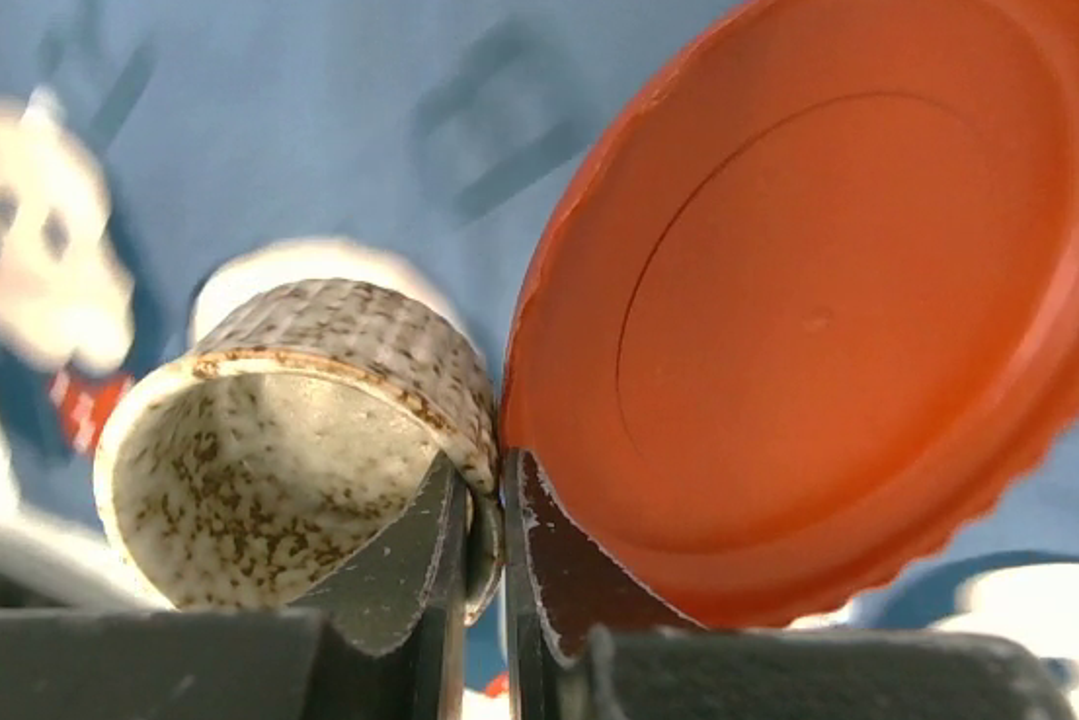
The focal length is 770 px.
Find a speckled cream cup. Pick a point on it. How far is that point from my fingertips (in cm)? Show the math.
Where the fingertips would meet: pixel (489, 458), depth ≈ 14.9 cm
Speckled cream cup: pixel (264, 453), depth ≈ 15.6 cm
Forward = object depth − fingertip depth = 15.6 − 14.9 = 0.7 cm
Right of the fingertips ≈ -4.6 cm
Down from the fingertips ≈ 0.0 cm
Distance = √(forward² + right² + down²) = √(0.7² + (-4.6)² + 0.0²) = 4.7 cm
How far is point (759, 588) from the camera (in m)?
0.195
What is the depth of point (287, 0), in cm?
24.9
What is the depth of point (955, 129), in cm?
17.1
